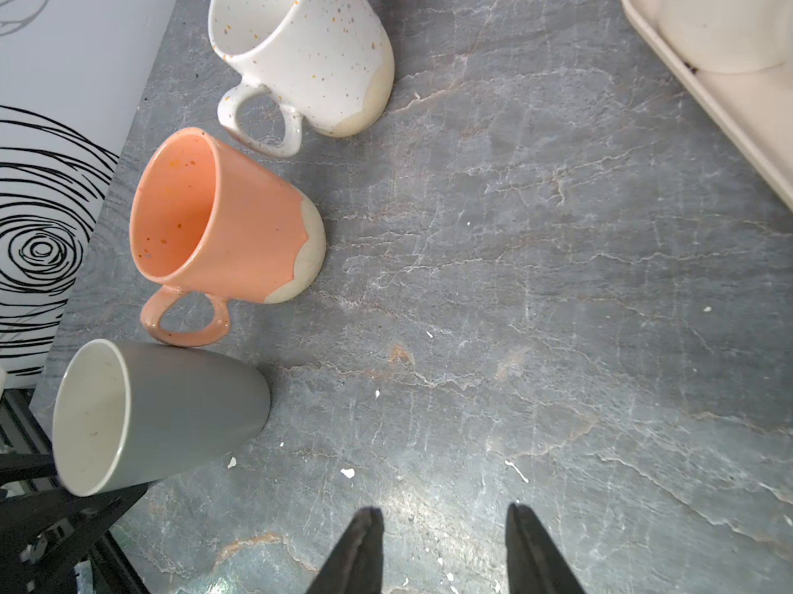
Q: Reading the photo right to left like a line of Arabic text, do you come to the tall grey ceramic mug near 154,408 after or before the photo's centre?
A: after
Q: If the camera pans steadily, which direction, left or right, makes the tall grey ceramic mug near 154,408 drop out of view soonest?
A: right
